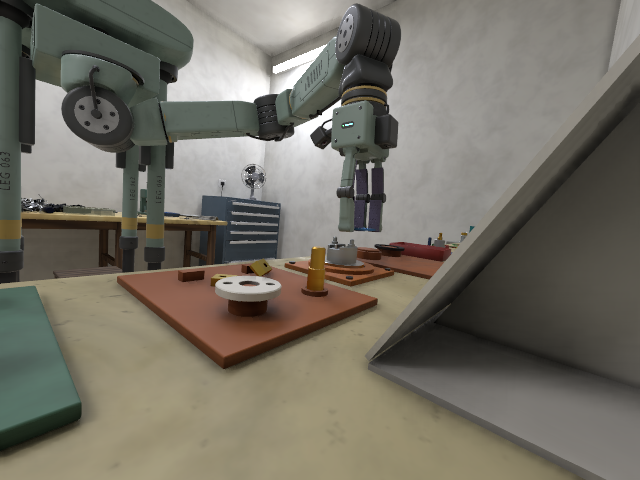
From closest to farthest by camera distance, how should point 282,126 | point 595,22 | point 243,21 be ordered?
1. point 282,126
2. point 595,22
3. point 243,21

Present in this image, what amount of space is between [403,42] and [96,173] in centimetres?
267.3

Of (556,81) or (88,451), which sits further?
(556,81)

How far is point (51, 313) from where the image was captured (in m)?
0.152

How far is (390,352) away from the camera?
139 mm

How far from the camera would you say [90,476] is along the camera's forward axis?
67 millimetres

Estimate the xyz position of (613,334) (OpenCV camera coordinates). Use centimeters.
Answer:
(14.4, 4.6, 13.2)

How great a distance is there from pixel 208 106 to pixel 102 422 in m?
0.651

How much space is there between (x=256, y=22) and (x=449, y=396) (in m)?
3.420

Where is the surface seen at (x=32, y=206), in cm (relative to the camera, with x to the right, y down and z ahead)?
(-160.7, -18.7, 149.9)

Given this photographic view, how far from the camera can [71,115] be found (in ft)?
1.639

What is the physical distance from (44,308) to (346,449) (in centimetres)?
18.8

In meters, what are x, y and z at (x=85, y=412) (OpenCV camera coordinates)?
(-0.075, 0.055, 0.086)

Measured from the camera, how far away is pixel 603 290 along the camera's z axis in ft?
0.439

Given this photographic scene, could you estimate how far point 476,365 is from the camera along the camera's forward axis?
0.439 feet

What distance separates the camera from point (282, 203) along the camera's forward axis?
10.239ft

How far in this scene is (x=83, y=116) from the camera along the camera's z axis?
1.661ft

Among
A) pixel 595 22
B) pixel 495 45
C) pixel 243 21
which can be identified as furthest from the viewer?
pixel 243 21

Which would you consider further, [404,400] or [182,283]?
[182,283]

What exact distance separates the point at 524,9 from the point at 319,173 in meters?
1.844

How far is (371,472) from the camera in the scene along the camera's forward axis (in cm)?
7.5

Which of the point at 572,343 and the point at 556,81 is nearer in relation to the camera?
the point at 572,343

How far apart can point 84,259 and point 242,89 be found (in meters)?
2.250
